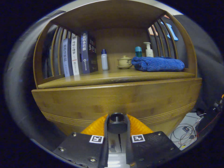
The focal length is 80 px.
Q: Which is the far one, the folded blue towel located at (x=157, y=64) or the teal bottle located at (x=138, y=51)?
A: the teal bottle
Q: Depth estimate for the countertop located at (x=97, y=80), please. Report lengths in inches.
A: 6.2 inches
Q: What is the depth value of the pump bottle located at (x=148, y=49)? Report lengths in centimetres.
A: 36.3 centimetres
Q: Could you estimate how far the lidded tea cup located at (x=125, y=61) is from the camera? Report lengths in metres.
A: 0.370 metres
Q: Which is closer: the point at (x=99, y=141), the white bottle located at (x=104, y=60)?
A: the point at (x=99, y=141)
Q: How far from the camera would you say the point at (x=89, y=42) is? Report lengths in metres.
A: 0.324 metres
